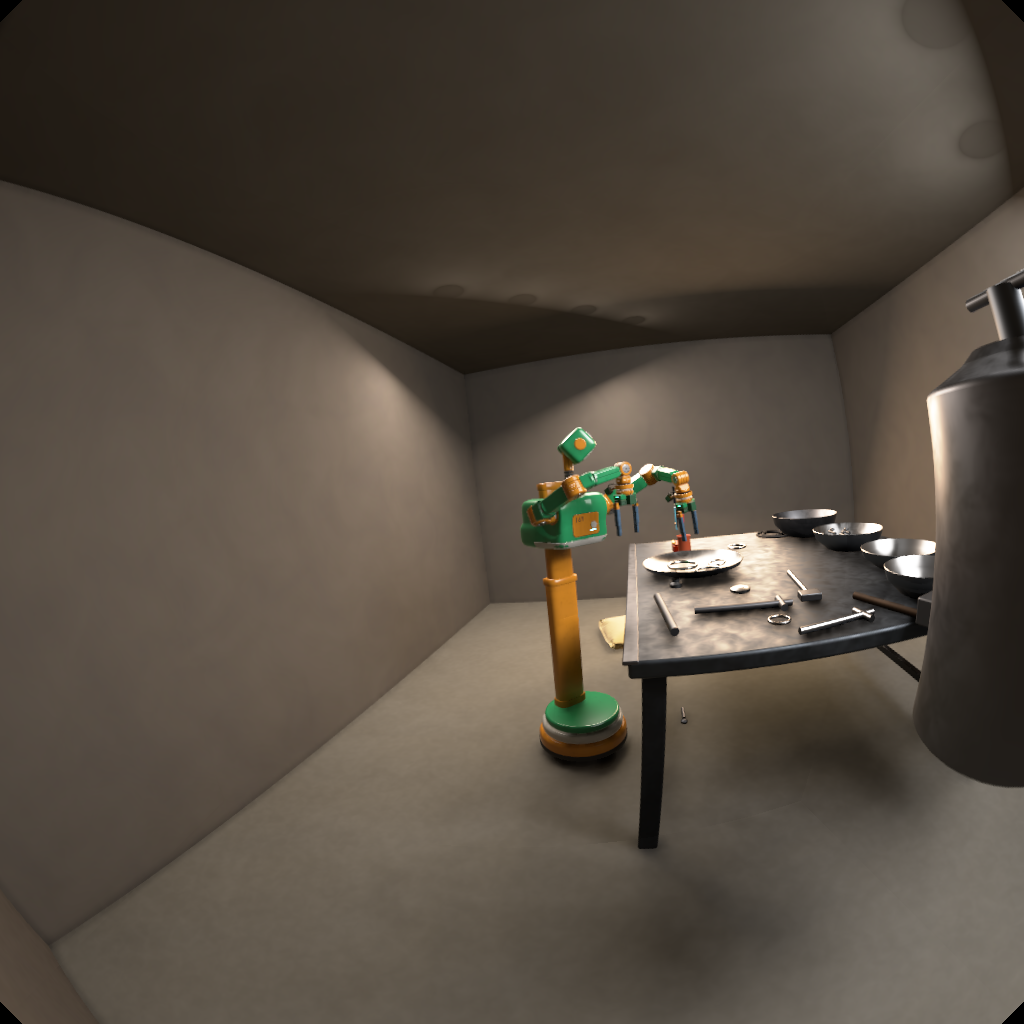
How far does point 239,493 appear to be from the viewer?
1665mm

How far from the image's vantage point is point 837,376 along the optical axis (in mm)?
3415

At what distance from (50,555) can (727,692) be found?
121.37 inches

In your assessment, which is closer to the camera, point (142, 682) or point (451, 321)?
point (142, 682)

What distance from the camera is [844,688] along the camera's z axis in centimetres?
169.1

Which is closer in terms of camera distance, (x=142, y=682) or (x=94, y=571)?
(x=94, y=571)

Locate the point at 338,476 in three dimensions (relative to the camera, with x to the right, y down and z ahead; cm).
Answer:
(-103.2, -21.1, 239.5)

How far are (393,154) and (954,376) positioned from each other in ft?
5.737

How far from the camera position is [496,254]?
2.057m

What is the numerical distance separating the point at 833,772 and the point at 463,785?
158.2 centimetres

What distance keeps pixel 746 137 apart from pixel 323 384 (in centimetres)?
249.7

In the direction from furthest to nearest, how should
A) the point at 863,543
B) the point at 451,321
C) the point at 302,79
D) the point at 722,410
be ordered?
1. the point at 722,410
2. the point at 451,321
3. the point at 863,543
4. the point at 302,79

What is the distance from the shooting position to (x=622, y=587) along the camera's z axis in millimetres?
4264

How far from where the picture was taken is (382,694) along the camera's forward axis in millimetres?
2548

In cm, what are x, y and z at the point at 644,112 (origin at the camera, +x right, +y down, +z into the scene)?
(47.0, -141.6, 98.9)

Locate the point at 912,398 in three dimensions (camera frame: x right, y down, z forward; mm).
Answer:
(3141, -890, 2217)

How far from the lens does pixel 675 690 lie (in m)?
2.196

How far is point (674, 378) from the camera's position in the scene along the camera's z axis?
3931 millimetres

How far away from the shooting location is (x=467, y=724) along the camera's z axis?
214.2 centimetres

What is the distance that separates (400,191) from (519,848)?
258.2cm

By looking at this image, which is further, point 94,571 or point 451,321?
point 451,321

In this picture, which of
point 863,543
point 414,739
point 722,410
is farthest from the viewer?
point 722,410

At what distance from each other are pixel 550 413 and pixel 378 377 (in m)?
1.977
